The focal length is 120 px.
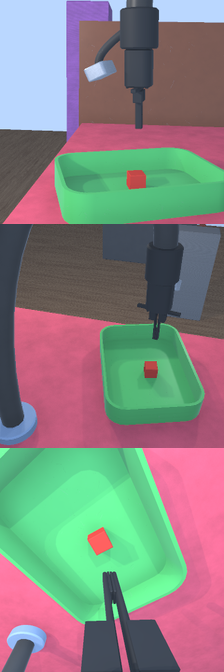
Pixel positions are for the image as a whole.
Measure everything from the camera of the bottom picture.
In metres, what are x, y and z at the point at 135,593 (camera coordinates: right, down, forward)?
(0.043, 0.066, 0.250)

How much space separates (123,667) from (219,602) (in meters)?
0.355

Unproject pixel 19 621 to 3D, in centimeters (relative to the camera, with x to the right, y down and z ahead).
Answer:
(-22.7, 14.9, 26.3)

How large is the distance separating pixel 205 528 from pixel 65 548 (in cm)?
24.5

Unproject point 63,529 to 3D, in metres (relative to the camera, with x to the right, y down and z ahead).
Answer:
(-0.081, -0.049, 0.185)

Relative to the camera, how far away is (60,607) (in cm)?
26.3

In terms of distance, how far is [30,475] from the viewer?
0.474ft

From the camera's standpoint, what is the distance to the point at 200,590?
11.91 inches

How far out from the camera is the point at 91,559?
0.218 m

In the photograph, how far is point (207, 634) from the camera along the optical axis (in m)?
0.392

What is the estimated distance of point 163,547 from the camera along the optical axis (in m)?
0.224

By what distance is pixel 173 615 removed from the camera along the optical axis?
33.1 cm

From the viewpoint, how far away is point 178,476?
0.607ft

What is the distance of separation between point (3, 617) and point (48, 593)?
0.610 feet

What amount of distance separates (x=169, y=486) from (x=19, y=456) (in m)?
0.199

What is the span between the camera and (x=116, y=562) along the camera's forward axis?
0.230 meters
